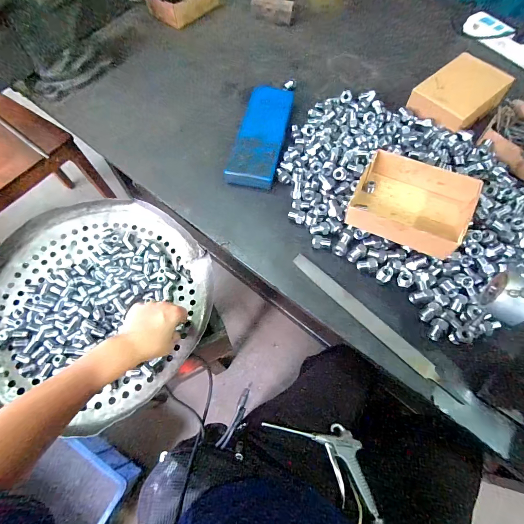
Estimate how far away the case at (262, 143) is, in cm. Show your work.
Endpoints: (273, 87), (245, 186)
Actual size ≈ 20.2 cm
Size in pixels = √((273 - 245)² + (186 - 87)²) = 103 px
Focal length ≈ 300 px
Depth = focal length × actual size / size in pixels = 300 × 20.2 / 103 = 58.8 cm
